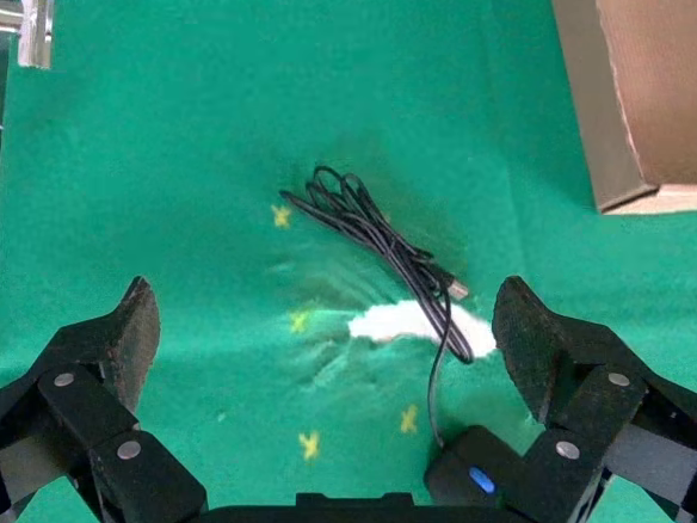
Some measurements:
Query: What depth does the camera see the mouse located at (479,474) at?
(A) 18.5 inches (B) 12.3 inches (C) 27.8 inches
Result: (B) 12.3 inches
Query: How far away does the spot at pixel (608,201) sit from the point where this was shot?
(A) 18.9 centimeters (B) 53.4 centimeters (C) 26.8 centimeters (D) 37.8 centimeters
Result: (D) 37.8 centimeters
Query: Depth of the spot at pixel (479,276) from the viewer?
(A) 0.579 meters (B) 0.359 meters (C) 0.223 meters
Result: (B) 0.359 meters
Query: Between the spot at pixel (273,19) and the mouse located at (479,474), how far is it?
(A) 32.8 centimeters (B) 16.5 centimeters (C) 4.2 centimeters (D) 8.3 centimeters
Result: (A) 32.8 centimeters
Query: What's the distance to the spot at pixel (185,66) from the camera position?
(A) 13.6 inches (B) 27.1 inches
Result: (A) 13.6 inches
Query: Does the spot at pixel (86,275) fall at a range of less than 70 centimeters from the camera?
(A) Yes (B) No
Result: (A) Yes
